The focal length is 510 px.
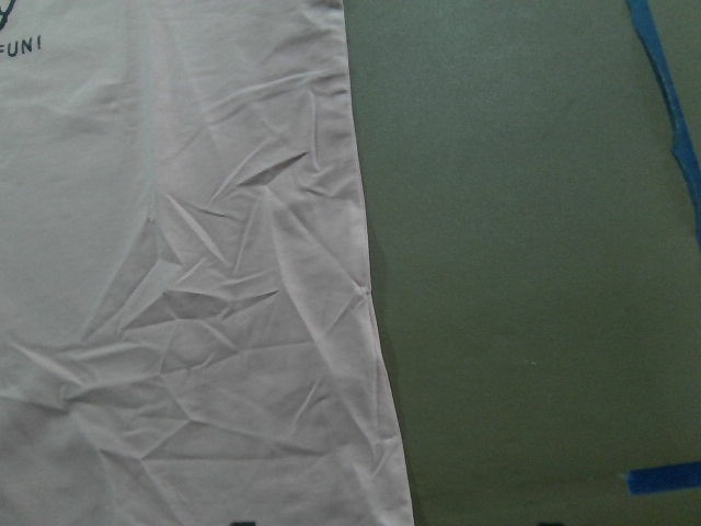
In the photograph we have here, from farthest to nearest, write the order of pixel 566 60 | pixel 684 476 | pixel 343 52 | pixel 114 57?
pixel 114 57, pixel 343 52, pixel 566 60, pixel 684 476

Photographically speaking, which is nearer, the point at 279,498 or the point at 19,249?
the point at 279,498

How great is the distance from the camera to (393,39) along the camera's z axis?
27.0cm

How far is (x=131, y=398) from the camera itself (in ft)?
0.847

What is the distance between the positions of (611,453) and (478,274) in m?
0.096

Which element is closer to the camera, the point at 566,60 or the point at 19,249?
the point at 566,60

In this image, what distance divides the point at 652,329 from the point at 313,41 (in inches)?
8.75

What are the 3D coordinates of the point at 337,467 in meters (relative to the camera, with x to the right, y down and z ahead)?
(-0.007, 0.096, 0.236)

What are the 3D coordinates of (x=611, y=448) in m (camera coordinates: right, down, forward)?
(0.113, 0.081, 0.220)

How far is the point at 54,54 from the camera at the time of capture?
0.304m

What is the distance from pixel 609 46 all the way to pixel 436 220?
122mm

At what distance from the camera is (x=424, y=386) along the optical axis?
237mm

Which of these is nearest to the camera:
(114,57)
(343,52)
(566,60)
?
(566,60)

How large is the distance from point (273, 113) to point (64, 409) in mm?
190

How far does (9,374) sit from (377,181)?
0.728 feet

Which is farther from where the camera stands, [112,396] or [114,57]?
[114,57]

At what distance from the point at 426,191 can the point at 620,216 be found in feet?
0.297

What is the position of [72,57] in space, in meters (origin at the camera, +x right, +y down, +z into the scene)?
(-0.166, -0.121, 0.301)

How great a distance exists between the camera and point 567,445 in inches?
8.76

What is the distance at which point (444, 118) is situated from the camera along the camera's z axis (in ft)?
0.846

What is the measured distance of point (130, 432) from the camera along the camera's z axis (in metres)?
0.255

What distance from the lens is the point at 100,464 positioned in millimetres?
254

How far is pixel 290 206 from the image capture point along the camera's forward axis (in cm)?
26.2
